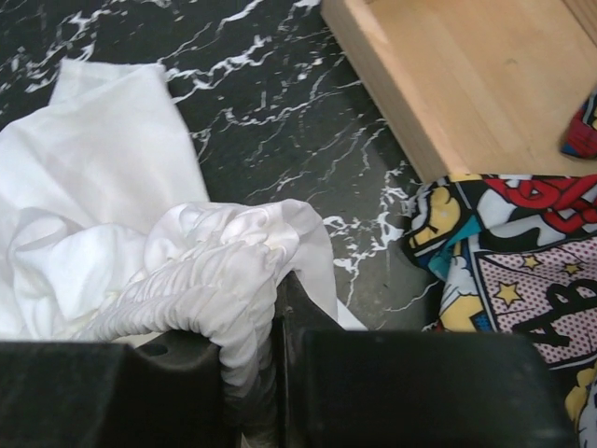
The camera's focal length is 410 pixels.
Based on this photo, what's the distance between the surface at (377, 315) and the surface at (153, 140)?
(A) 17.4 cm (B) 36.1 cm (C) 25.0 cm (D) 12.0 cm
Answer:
C
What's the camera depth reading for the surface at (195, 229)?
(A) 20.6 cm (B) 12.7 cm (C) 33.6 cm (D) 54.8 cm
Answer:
B
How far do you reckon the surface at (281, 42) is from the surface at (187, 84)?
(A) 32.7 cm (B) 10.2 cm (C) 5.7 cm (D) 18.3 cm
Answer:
B
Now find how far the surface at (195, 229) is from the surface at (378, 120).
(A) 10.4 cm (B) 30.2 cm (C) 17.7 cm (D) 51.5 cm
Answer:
B
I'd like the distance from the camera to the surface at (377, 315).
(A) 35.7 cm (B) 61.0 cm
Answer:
A
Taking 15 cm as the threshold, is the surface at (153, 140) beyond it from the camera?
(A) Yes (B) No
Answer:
A
